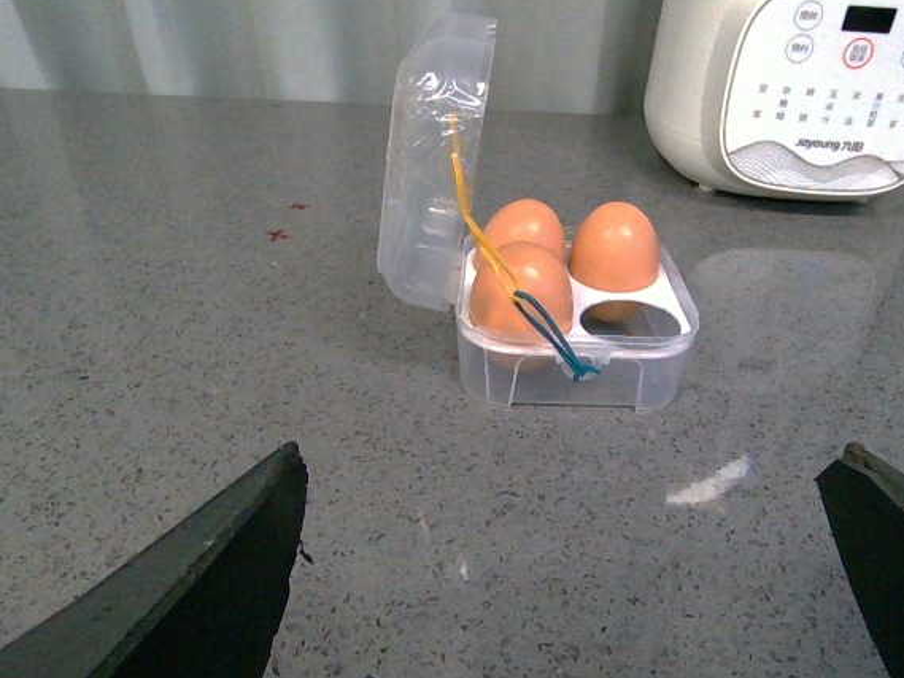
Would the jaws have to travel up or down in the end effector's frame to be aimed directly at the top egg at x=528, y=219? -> It's down in the gripper's frame.
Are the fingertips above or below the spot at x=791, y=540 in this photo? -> The fingertips appear above the spot at x=791, y=540 in the photo.
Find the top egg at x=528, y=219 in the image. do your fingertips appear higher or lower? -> In the image, the fingertips appear lower than the top egg at x=528, y=219.
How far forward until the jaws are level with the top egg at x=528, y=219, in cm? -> 19.5 centimeters ahead.
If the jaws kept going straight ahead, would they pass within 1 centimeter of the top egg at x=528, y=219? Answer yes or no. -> no
